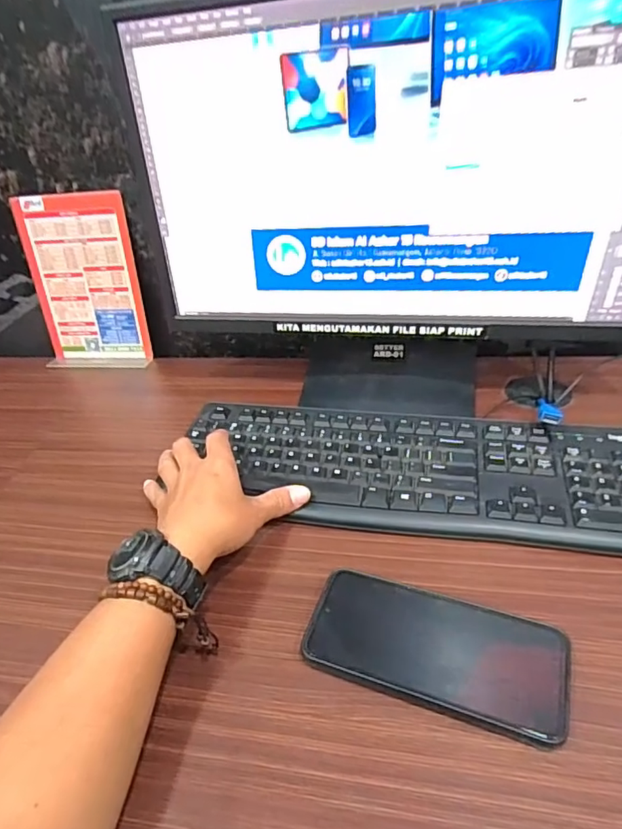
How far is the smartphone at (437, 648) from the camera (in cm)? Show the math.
Opposite edges: (314, 609), (569, 694)
Physical size across the view ≈ 18.0 cm
Size in the image = √((569 - 314)² + (694 - 609)²) = 269 px
Focal length ≈ 520 px
Distance from the camera = focal length × physical size / size in the image = 520 × 18.0 / 269 = 34.8 cm
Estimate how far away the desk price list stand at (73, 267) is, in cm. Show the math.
Opposite edges: (65, 193), (99, 367)
Physical size across the view ≈ 23.5 cm
Size in the image = √((99 - 65)² + (367 - 193)²) = 177 px
Distance from the camera = focal length × physical size / size in the image = 520 × 23.5 / 177 = 69.0 cm
